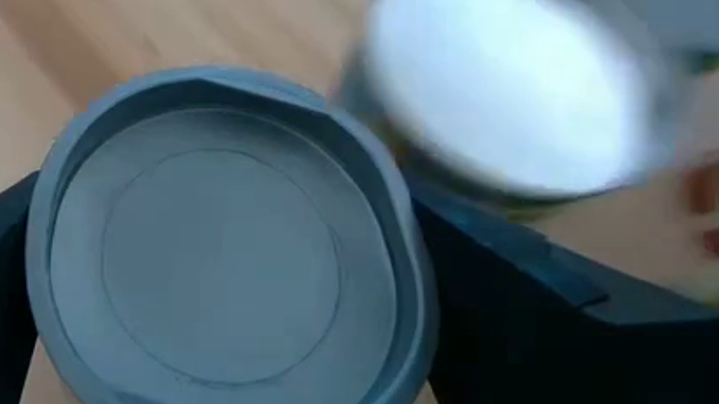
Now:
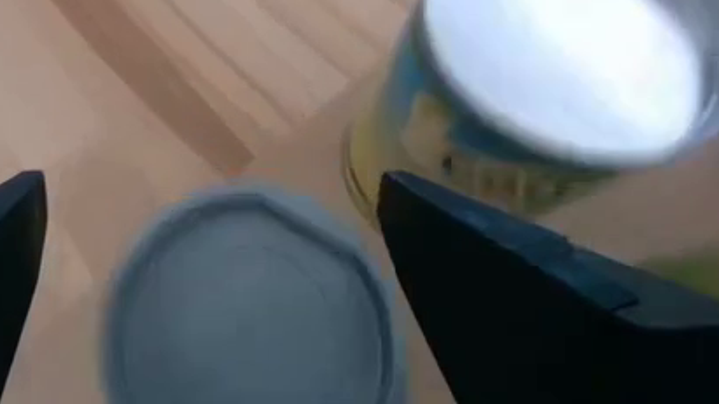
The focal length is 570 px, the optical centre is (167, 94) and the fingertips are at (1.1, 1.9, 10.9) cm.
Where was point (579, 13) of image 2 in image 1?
[522, 41]
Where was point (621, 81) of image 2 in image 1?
[562, 110]
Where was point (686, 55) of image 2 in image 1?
[628, 83]
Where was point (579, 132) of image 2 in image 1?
[515, 164]
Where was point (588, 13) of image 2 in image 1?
[531, 41]
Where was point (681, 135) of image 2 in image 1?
[615, 167]
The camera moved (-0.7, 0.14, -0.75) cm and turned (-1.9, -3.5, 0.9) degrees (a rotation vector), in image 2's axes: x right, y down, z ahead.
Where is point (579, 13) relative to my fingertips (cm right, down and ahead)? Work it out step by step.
Same point in image 1: (522, 41)
Lens distortion: small
Corrected for the turn = (522, 41) rotated by (1.9, 3.5, -0.9) degrees = (573, 13)
Shift in x = 573 - 579 = -6 px, too small to triangulate
Estimated depth ≈ 12.9 cm
Right of the camera ≈ 9.5 cm
Down from the camera ≈ -1.9 cm
Offset = (right, down, depth) - fingertips = (9.5, -1.9, 12.9) - (1.1, 1.9, 10.9) = (8.4, -3.8, 2.0) cm
Between the fingers? no
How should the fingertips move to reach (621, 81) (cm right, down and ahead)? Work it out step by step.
Same point in image 1: (562, 110)
Lens distortion: small
Corrected for the turn = (562, 110) rotated by (1.9, 3.5, -0.9) degrees = (616, 85)
Shift in x = 616 - 621 = -5 px, too small to triangulate
Estimated depth ≈ 12.1 cm
Right of the camera ≈ 9.8 cm
Down from the camera ≈ -0.3 cm
Offset = (right, down, depth) - fingertips = (9.8, -0.3, 12.1) - (1.1, 1.9, 10.9) = (8.7, -2.2, 1.2) cm
Between the fingers? no
